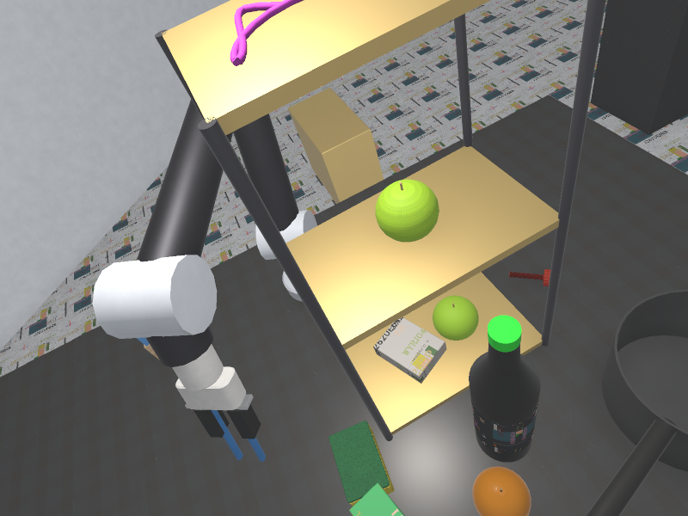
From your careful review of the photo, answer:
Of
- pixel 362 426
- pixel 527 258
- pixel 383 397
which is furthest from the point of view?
pixel 527 258

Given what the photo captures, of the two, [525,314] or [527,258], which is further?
[527,258]

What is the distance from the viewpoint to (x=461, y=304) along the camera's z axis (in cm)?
70.4

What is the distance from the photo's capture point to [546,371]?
2.240ft

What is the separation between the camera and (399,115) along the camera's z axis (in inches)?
110.89

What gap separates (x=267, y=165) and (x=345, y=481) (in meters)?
0.477

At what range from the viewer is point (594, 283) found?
29.55 inches

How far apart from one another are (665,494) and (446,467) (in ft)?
0.860

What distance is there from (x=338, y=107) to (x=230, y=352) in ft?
5.573

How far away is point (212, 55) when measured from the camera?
319mm

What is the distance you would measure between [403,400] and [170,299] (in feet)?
1.379

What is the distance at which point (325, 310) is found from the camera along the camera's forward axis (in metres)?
0.501

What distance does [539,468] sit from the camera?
1.989ft

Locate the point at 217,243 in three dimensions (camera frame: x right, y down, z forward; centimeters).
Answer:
(-70.6, -7.9, 251.6)

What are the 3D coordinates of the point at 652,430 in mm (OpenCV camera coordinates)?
(341, 191, 500)

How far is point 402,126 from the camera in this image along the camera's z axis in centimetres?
273.8

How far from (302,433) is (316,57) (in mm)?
603

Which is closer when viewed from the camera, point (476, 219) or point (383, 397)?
point (476, 219)

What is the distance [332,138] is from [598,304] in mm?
1587

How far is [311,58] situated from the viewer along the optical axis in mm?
276

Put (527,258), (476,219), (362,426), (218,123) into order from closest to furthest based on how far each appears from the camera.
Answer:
(218,123) → (476,219) → (362,426) → (527,258)

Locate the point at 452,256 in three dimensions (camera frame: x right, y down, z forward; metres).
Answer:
(0.121, -0.001, 0.501)

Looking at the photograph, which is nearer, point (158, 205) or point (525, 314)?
point (158, 205)
